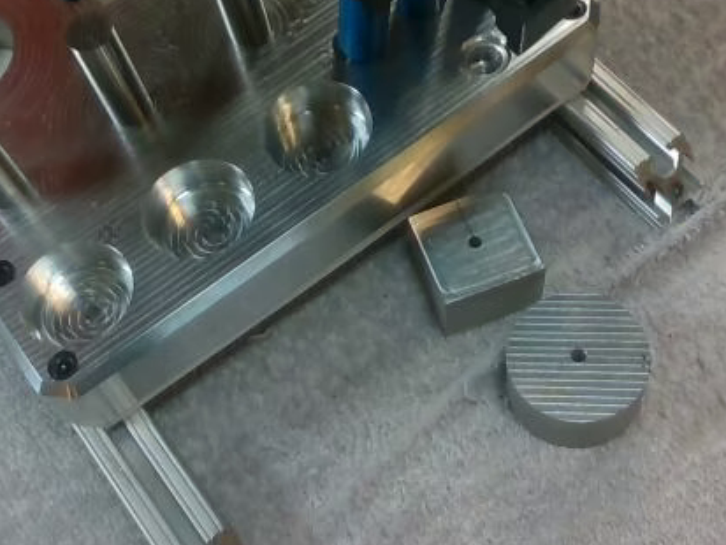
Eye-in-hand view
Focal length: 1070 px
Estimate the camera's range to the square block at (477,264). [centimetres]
39.2

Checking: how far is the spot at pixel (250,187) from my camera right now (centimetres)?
38.7

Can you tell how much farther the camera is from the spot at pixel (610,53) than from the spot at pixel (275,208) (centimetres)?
8.1

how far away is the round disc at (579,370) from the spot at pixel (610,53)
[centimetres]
16.0

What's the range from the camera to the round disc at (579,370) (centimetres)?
36.9

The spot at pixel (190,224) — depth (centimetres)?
38.5

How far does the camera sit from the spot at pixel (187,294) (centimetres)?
37.0

